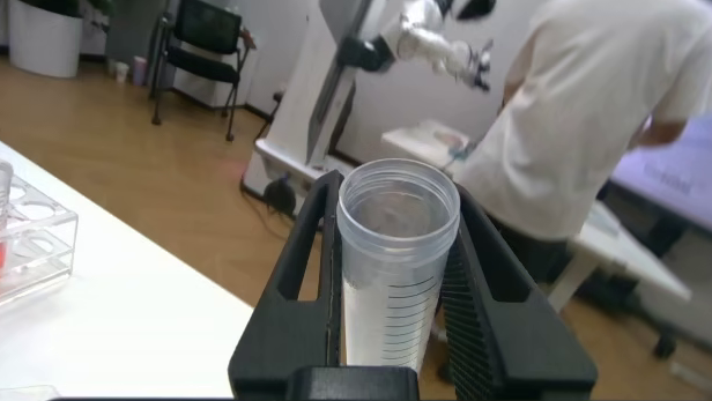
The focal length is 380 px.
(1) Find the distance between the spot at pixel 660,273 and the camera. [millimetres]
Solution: 1339 millimetres
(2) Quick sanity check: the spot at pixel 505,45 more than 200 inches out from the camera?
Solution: no
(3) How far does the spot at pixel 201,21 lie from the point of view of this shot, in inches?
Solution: 105.8 inches
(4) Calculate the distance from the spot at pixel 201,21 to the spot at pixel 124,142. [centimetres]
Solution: 113.3 centimetres
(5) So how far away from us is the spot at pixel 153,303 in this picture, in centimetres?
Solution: 38.0 centimetres
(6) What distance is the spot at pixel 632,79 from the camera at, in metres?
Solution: 0.879 metres
